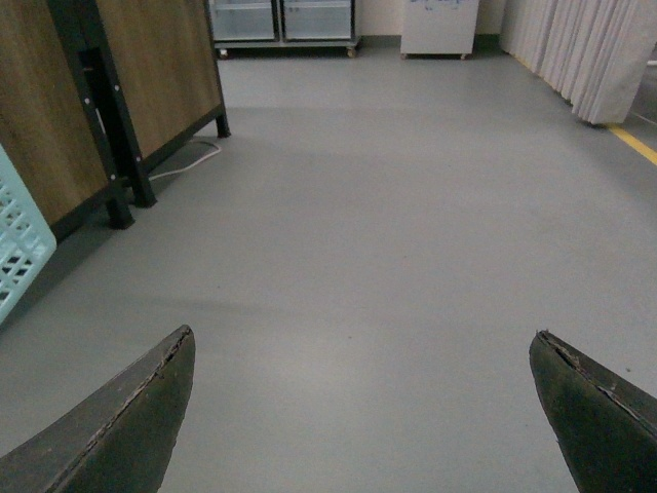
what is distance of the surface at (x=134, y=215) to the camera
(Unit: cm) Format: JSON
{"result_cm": 123.7}
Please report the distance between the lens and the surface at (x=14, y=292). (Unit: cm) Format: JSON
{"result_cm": 46.5}
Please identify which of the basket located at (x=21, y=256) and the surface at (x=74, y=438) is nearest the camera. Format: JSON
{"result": "surface at (x=74, y=438)"}
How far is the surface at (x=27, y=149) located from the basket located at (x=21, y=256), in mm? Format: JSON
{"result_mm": 518}
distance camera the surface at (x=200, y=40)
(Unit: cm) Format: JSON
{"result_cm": 160.7}
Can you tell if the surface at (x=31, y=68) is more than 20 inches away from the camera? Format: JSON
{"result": true}
